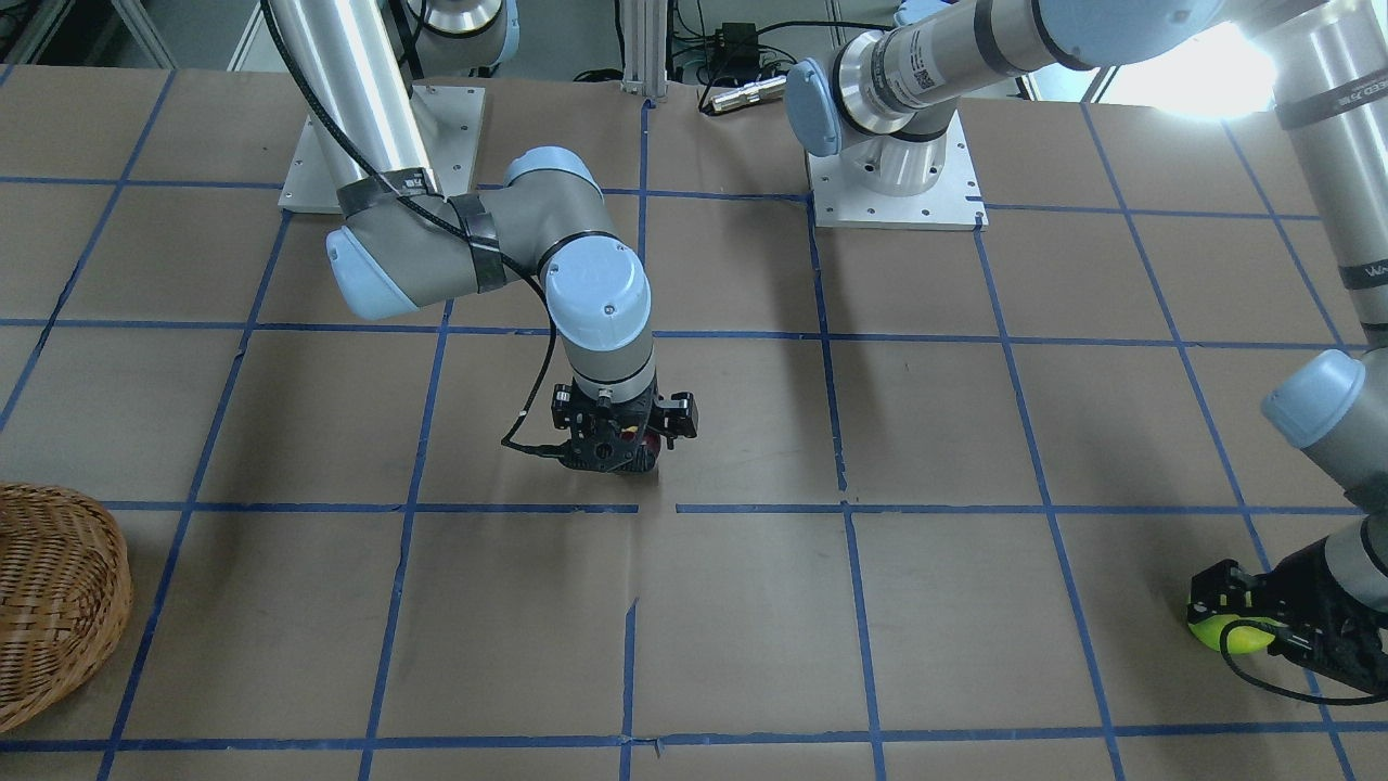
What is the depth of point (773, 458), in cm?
89.2
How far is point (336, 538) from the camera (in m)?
0.822
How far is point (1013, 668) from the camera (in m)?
0.784
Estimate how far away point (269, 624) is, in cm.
77.2
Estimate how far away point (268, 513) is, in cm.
83.2
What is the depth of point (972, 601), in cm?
81.8
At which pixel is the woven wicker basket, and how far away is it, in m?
(66, 579), 0.768 m
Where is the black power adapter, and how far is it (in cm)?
(733, 49), 228.6 cm
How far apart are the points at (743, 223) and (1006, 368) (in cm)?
40.6
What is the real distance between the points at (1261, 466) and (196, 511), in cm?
123.5
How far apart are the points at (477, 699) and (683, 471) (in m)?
0.319
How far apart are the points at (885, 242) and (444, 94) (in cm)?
70.3
